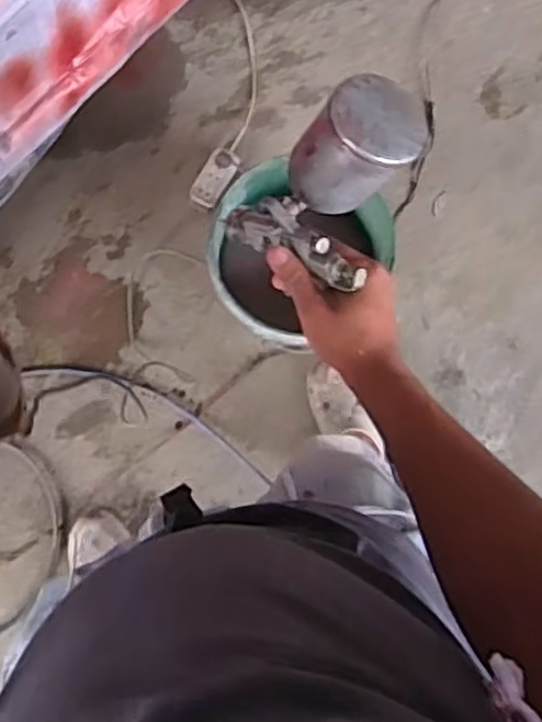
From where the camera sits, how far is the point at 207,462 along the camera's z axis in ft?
4.866

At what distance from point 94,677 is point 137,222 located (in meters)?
1.260

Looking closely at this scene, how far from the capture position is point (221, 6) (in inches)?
62.19

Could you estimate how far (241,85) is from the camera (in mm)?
1570

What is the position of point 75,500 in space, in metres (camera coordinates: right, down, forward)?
(-0.379, 0.251, 1.494)

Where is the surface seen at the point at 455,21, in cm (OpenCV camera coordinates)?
(43.4, -78.6, 161.4)

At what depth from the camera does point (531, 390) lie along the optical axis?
1.566 m

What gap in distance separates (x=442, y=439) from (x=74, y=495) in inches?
42.99

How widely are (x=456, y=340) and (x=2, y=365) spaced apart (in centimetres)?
121.0

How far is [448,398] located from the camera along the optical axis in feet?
5.064

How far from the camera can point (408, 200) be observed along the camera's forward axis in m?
1.543

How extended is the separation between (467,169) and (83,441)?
3.208ft

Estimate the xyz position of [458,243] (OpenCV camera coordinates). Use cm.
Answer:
(38.7, -25.5, 155.6)

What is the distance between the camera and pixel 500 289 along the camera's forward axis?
157.4cm

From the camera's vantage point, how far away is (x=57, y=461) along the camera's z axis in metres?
1.492

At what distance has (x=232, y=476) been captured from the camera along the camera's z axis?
4.814ft
